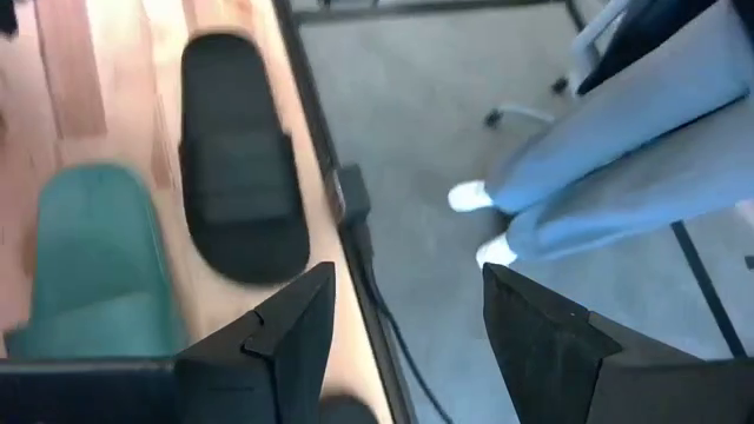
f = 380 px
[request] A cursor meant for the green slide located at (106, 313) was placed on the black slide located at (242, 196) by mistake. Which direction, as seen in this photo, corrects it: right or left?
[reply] left
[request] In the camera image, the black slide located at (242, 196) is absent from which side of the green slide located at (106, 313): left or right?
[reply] left
